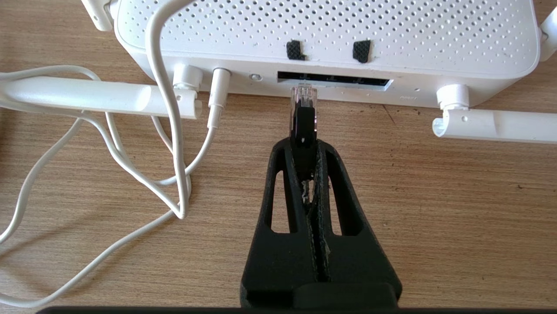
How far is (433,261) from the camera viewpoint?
6.01 inches

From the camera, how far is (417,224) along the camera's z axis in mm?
158

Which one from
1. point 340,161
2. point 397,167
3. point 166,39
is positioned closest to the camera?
point 340,161

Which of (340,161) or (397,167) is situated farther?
(397,167)

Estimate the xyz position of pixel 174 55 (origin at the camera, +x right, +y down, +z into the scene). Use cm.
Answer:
(-5.3, -5.4, 14.2)

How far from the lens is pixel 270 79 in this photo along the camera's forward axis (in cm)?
15.7

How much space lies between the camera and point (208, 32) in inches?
5.65

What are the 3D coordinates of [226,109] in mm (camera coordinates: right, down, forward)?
(-32, -33, 176)

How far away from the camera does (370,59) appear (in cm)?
14.1

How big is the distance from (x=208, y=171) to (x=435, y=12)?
0.493 ft

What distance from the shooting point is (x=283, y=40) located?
14.3 centimetres

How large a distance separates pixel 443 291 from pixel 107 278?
18.1cm

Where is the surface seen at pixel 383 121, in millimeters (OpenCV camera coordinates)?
(65, -25, 174)

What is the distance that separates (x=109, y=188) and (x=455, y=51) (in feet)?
0.666

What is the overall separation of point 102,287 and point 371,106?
18.6 centimetres

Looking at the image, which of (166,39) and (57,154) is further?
(57,154)

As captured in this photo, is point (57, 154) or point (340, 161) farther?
point (57, 154)

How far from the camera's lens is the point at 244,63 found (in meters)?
0.144

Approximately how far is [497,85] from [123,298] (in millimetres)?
227

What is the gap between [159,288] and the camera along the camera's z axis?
14.9cm

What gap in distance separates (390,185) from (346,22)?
0.093 m

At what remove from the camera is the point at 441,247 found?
0.155m

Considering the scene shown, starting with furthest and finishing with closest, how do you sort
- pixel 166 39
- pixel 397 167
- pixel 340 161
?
pixel 397 167
pixel 166 39
pixel 340 161
